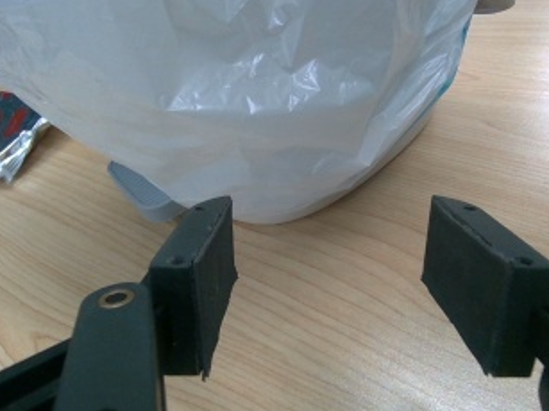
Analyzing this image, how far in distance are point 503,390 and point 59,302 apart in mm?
210

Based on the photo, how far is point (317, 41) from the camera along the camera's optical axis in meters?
0.119

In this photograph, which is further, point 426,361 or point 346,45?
point 426,361

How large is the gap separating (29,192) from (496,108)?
0.327 m

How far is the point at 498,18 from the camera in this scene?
1.046 ft

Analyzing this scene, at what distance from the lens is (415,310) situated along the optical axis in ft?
0.537

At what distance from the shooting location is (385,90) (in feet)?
0.453

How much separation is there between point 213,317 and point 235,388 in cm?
9.8

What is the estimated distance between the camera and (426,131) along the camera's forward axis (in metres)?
0.239

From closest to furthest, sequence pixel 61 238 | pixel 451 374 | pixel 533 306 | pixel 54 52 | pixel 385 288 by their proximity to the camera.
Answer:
pixel 533 306
pixel 54 52
pixel 451 374
pixel 385 288
pixel 61 238

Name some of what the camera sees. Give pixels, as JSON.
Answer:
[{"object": "clear plastic bag", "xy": [276, 88]}]

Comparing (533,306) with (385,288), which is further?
(385,288)

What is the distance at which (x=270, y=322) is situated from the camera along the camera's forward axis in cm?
17.6

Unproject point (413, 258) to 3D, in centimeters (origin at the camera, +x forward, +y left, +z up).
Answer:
(18.1, -6.6, -2.5)

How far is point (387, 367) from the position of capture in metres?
0.150

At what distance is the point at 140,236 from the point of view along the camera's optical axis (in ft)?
0.762

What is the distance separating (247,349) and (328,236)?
6.9 centimetres

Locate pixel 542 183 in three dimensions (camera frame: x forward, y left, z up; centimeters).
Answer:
(19.2, -13.9, 1.2)
